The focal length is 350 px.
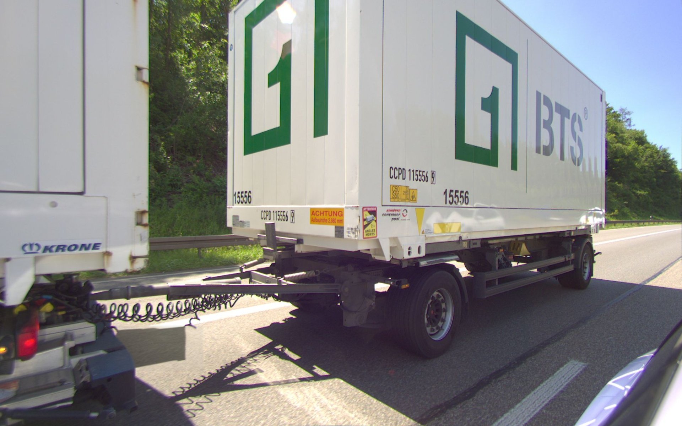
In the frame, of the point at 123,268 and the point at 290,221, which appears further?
the point at 123,268

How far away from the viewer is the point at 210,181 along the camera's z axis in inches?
86.9

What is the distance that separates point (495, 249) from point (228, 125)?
3960mm

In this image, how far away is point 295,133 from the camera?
404 centimetres

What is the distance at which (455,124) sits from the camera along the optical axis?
145 inches

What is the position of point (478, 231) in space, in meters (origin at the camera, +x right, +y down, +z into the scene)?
(1.67, 0.25, 4.13)

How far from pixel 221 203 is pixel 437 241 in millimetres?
2199

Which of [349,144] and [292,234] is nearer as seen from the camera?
[349,144]

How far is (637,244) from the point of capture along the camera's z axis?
16188 mm

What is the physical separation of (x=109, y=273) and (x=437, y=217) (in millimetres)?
7365

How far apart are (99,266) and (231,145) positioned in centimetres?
737

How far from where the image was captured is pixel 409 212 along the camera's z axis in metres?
3.23

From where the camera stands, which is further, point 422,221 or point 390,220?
point 422,221

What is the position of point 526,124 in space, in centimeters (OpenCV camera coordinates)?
(264, -113, 489)

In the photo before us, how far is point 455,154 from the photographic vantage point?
373 centimetres

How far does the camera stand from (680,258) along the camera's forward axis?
11.4 metres

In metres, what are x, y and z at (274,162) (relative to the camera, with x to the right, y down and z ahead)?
(-0.78, -0.56, 4.41)

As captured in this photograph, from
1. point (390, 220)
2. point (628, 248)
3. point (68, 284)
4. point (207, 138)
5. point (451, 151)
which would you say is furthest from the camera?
point (628, 248)

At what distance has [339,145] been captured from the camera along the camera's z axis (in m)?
3.43

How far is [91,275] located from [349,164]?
274 inches

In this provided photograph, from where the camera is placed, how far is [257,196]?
15.7ft

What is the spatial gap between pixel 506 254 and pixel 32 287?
27.1 feet

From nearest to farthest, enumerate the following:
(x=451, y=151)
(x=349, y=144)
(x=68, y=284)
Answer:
(x=349, y=144) → (x=451, y=151) → (x=68, y=284)
